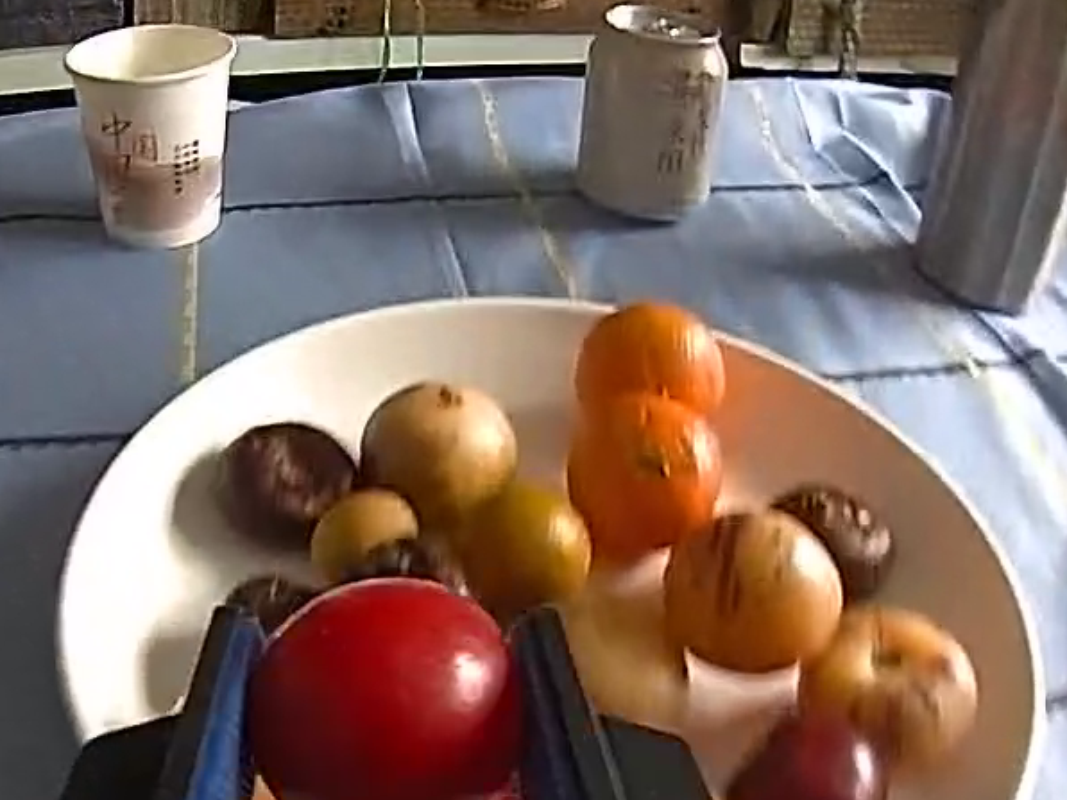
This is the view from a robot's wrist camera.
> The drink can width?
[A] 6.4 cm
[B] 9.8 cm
[A]
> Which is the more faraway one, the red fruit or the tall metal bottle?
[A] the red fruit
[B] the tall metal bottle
[B]
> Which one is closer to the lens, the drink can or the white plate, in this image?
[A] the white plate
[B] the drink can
[A]
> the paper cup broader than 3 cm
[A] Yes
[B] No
[A]
